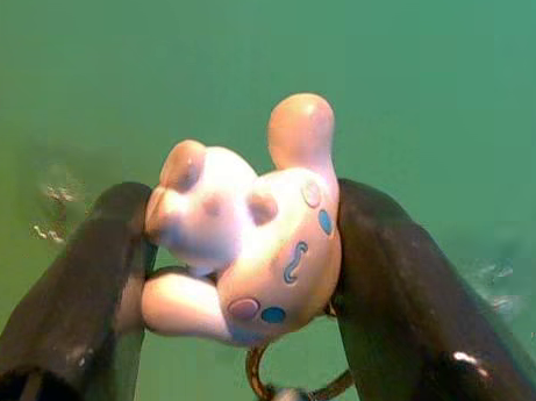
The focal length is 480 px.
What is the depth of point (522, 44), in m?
0.165
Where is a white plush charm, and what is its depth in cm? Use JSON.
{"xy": [257, 241], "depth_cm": 8.2}
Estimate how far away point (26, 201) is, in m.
0.254
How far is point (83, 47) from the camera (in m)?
0.218
